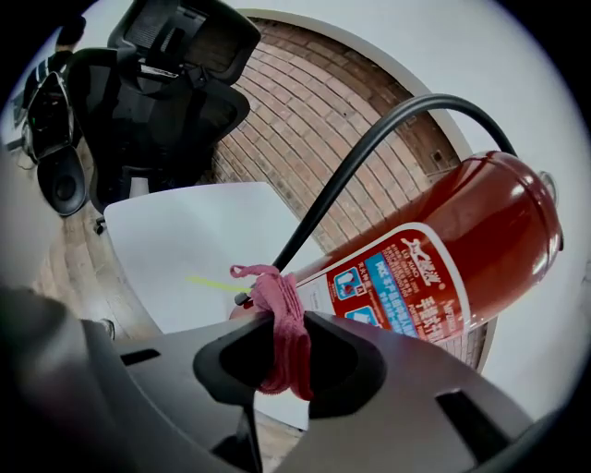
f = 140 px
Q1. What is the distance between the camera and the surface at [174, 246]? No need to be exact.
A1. 9in

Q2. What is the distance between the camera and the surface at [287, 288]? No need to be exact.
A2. 4in

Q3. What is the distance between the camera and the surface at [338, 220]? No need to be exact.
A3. 23in

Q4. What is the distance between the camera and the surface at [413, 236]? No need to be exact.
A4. 3in

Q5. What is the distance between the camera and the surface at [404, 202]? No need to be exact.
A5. 18in

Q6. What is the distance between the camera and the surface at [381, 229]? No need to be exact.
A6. 4in

